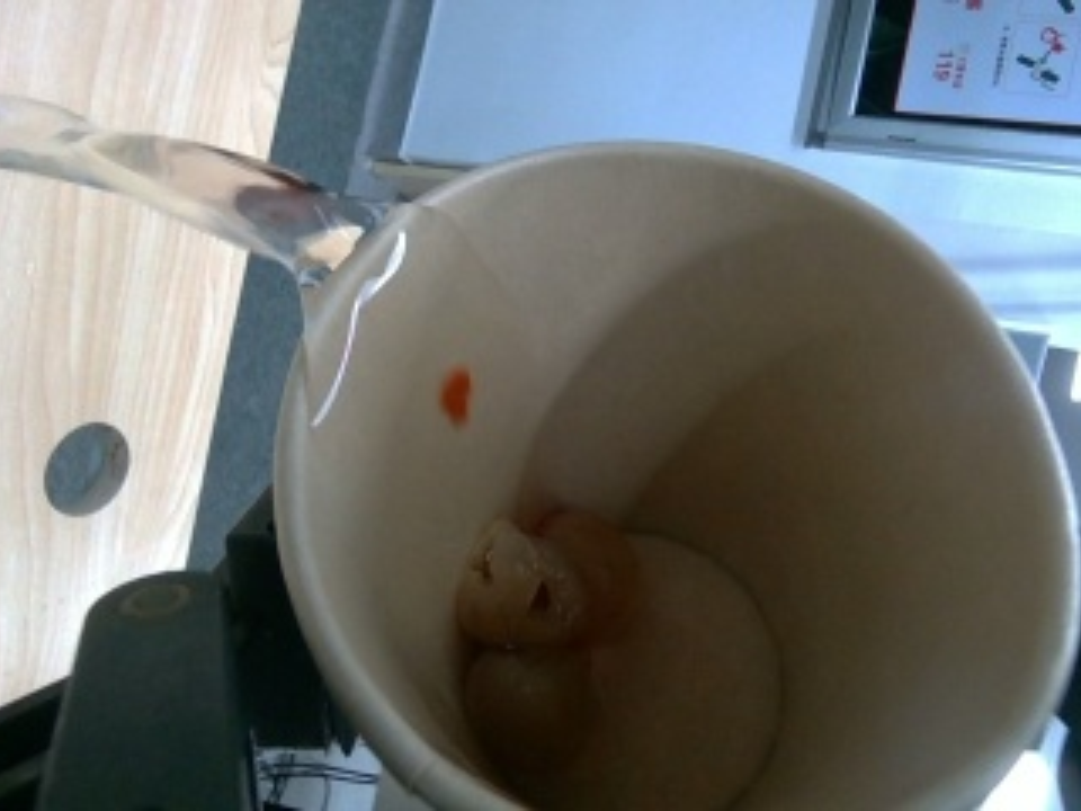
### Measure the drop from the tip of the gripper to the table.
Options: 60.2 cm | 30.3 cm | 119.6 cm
30.3 cm

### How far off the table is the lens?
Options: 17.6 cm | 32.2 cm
32.2 cm

